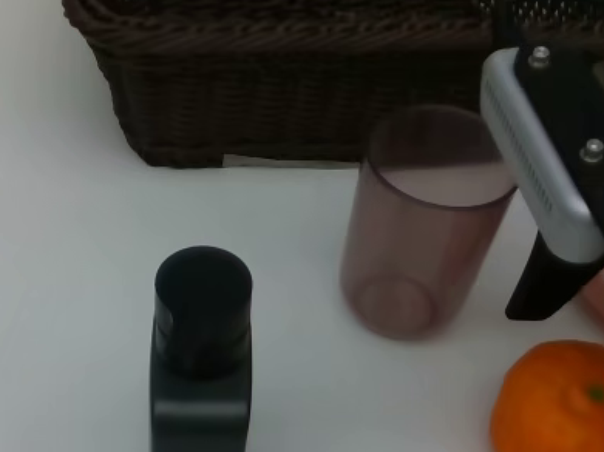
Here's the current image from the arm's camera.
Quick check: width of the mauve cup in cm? around 6.2cm
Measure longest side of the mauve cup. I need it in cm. around 11.5cm
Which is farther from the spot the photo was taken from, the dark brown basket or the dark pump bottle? the dark brown basket
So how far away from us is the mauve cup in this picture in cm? around 38.8cm
